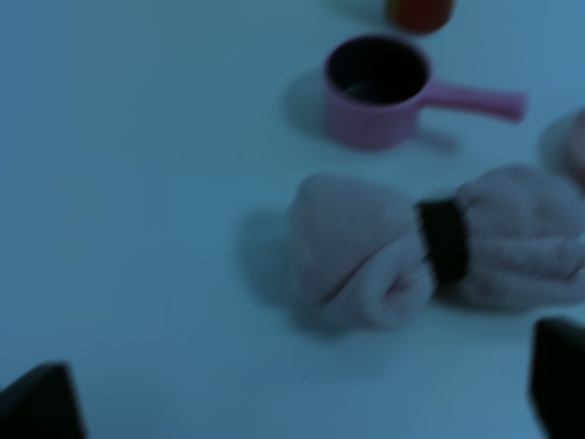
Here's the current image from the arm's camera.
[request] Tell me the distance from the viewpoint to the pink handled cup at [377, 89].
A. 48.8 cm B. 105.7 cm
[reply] A. 48.8 cm
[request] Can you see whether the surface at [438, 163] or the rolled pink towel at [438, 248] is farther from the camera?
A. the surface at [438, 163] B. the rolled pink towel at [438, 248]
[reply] A. the surface at [438, 163]
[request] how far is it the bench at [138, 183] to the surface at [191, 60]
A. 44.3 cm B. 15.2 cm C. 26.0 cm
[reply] B. 15.2 cm
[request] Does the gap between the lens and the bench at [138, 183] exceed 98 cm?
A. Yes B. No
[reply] B. No
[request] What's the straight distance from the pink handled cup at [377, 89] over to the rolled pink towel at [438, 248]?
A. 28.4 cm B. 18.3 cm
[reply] B. 18.3 cm
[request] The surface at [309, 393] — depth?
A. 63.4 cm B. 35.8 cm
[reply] B. 35.8 cm
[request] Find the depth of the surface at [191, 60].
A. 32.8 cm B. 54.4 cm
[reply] B. 54.4 cm
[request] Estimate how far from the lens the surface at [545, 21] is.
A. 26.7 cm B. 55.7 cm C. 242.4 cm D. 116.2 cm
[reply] B. 55.7 cm
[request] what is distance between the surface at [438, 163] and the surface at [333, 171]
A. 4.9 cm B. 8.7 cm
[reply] B. 8.7 cm
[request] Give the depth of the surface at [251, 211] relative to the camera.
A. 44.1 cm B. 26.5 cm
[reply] A. 44.1 cm
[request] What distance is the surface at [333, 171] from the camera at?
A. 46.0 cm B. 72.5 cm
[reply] A. 46.0 cm
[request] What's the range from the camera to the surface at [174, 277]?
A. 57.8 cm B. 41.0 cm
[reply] B. 41.0 cm
